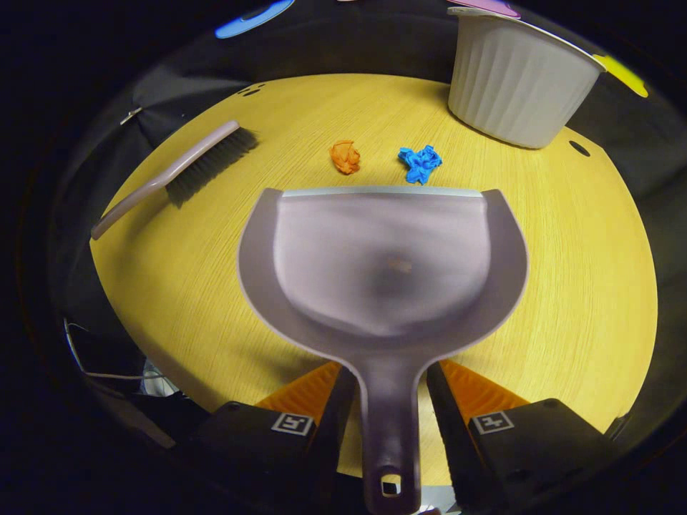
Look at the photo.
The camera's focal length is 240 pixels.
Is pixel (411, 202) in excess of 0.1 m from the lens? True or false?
true
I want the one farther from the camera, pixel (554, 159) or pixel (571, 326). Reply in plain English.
Of pixel (554, 159) and pixel (571, 326), the camera is farther from pixel (554, 159).
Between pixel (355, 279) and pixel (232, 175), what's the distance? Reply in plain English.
Pixel (355, 279) and pixel (232, 175) sit about 0.217 m from each other.
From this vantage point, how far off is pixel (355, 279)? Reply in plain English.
The camera sees pixel (355, 279) at a depth of 0.167 m.
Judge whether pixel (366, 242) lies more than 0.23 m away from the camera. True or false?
false
